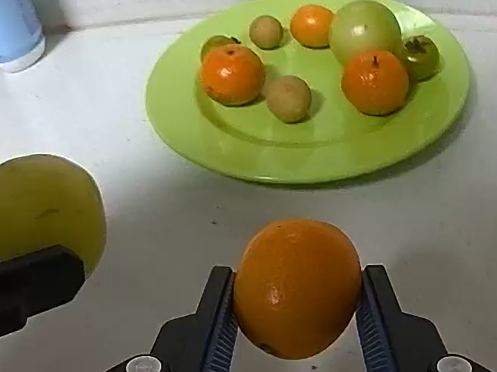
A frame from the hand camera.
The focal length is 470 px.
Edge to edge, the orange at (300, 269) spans 0.029 m.
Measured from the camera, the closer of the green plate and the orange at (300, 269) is the orange.
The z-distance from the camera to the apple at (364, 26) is 0.292 m.
